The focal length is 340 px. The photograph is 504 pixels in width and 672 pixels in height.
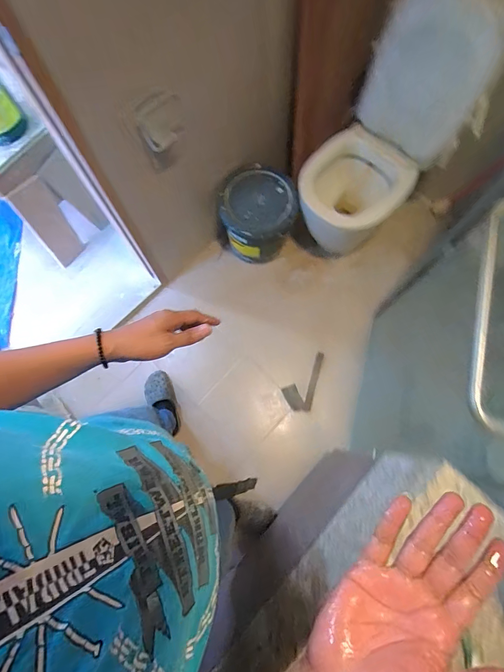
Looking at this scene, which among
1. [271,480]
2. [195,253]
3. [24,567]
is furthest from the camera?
[195,253]

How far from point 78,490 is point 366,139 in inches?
58.90

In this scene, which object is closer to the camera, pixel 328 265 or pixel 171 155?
pixel 171 155

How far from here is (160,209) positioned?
135.9 centimetres

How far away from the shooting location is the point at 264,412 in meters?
1.463

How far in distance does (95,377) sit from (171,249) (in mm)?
660

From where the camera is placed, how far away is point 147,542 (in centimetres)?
26.6

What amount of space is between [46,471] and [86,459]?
38 mm

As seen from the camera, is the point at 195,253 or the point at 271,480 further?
the point at 195,253

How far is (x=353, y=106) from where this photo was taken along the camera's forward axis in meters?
1.311

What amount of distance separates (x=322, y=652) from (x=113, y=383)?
135.9 cm

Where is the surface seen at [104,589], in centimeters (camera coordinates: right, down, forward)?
(-9.2, 15.8, 21.1)

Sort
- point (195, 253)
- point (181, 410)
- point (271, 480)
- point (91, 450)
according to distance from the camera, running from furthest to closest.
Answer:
point (195, 253) > point (181, 410) > point (271, 480) > point (91, 450)

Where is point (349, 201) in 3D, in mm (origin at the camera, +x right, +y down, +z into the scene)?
(430, -592, 1490)

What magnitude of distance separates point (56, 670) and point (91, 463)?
12.7 centimetres

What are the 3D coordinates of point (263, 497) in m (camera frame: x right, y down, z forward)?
(0.045, 0.625, 1.310)

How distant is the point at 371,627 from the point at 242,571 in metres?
0.857

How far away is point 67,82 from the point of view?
86.1 centimetres

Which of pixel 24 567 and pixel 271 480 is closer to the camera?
pixel 24 567

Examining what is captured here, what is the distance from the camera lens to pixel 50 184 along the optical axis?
128.2cm

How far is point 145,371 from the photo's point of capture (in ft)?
4.753

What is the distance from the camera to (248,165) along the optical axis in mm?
1382

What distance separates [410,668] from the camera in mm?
239
